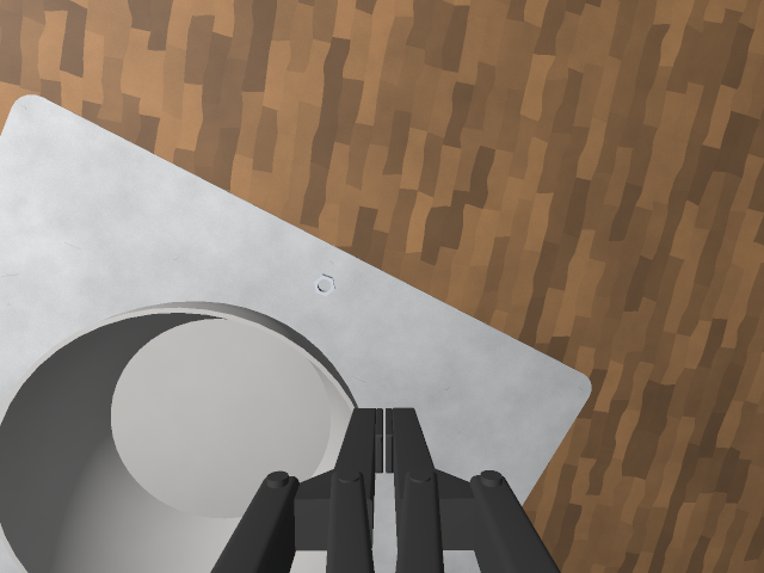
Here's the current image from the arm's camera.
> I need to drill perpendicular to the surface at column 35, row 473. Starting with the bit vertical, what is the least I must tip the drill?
78°
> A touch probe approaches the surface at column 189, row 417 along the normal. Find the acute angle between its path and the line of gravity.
0°
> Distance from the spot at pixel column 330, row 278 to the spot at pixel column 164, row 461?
17.6 cm
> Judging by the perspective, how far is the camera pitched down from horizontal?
78°
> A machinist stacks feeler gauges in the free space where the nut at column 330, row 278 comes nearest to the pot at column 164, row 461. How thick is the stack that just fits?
3.1 cm
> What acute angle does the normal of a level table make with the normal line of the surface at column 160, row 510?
60°
